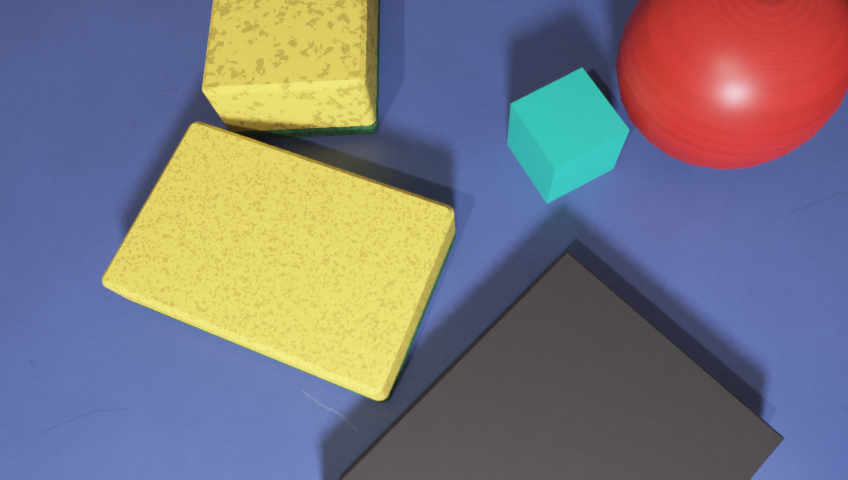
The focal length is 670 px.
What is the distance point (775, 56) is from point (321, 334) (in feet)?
0.547

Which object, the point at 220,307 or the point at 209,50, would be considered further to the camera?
the point at 209,50

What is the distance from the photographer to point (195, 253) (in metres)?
0.237

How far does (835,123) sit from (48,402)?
0.322 m

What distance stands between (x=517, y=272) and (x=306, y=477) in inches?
4.17

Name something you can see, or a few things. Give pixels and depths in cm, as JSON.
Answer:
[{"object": "sponge", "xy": [287, 258], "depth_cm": 23.4}]

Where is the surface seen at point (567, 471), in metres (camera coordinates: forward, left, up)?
(0.208, -0.045, -0.072)

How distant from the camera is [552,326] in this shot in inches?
8.82

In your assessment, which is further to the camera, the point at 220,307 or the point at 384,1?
the point at 384,1

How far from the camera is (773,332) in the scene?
0.238 metres

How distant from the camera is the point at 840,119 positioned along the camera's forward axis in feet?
0.869

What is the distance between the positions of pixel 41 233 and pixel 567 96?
0.217m

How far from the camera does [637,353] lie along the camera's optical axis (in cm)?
21.9

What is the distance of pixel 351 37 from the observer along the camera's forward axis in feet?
0.823

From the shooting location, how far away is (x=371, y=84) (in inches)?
10.33

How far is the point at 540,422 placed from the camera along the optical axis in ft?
0.700

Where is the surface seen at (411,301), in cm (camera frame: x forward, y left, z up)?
(22.5, 0.4, -2.1)
